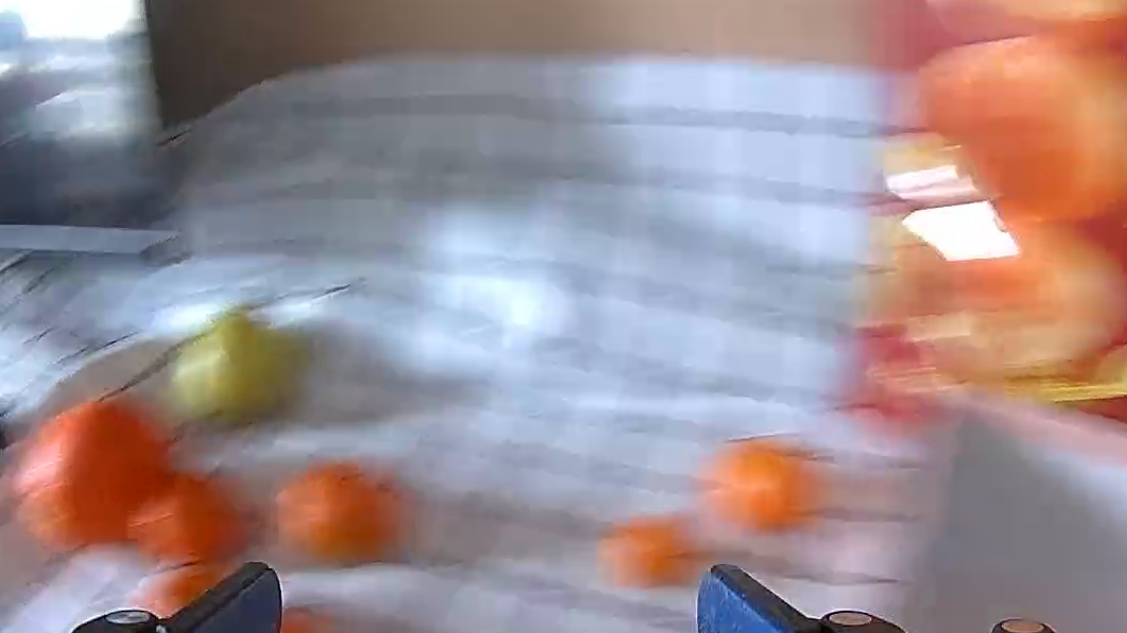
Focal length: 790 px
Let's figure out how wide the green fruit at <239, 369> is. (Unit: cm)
It measures about 6.9 centimeters.
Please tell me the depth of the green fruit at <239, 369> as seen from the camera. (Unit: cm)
41.4 centimeters, roughly.
